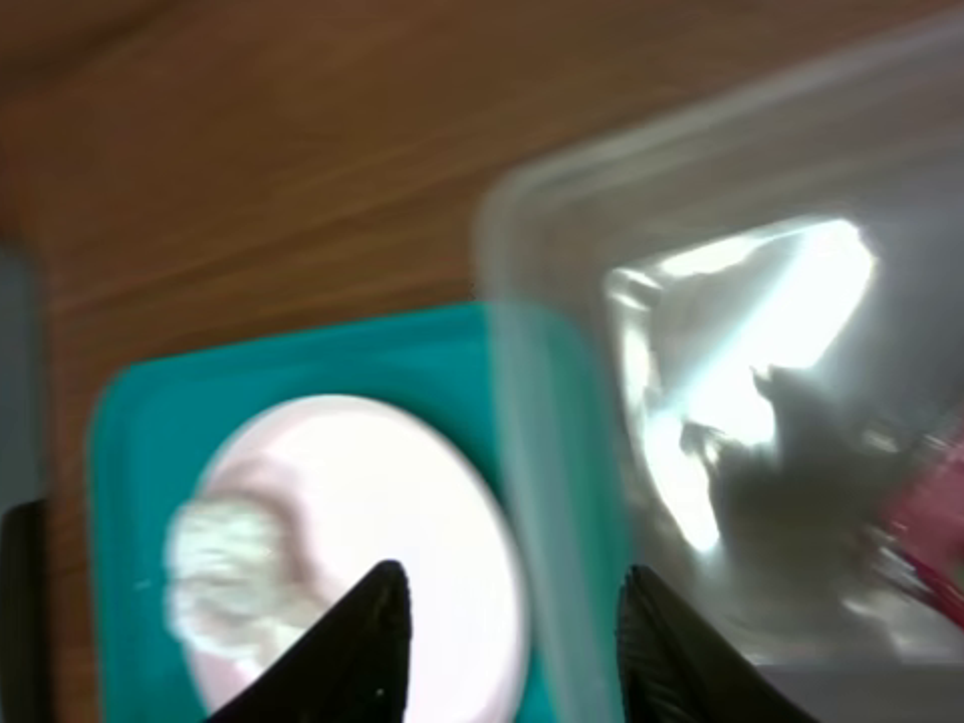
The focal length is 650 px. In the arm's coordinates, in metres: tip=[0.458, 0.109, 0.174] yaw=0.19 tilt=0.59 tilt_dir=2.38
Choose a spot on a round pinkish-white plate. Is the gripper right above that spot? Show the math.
Round pinkish-white plate: at (380, 493)
Where the gripper would land: (671, 467)
Error right in the image ~ -0.133 m
Error up in the image ~ -0.019 m
Image right, in the arm's axes = (cos(yaw), sin(yaw)) = (cos(0.19), sin(0.19)) = (0.982, 0.189)
Image up, in the arm's axes = (-sin(yaw), cos(yaw)) = (-0.189, 0.982)
Move = error right * image right + error up * image up = -0.133 * (0.982, 0.189) + (-0.019) * (-0.189, 0.982) = (-0.127, -0.044) m
Goal = tip + move = (0.458, 0.109) + (-0.127, -0.044) = (0.331, 0.065) m
Length of the move = sqrt((-0.127)**2 + (-0.044)**2) = 0.134 m
Lined up (within 0.02 m)? 0.134 >= 0.02, so no
